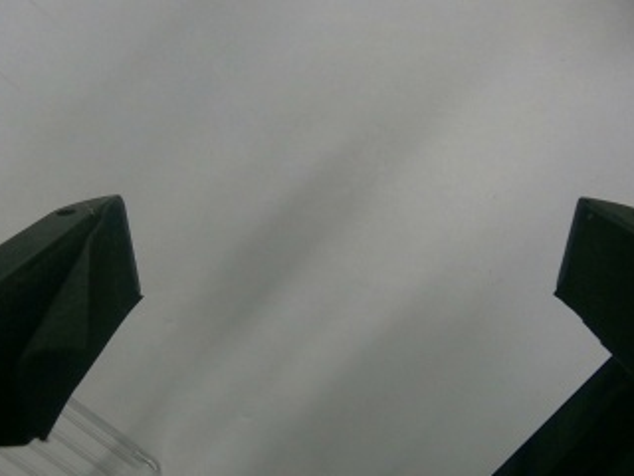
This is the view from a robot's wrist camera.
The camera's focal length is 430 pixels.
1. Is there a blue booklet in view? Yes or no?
no
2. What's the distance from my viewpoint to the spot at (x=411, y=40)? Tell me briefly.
The spot at (x=411, y=40) is at a depth of 177mm.
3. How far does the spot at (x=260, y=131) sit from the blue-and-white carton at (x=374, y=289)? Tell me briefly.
This photo doesn't show any blue-and-white carton.
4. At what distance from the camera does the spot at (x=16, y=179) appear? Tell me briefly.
The spot at (x=16, y=179) sits 174mm from the camera.
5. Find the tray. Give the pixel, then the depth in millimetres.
(x=96, y=439), 191mm
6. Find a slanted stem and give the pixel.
I can't see the slanted stem here.
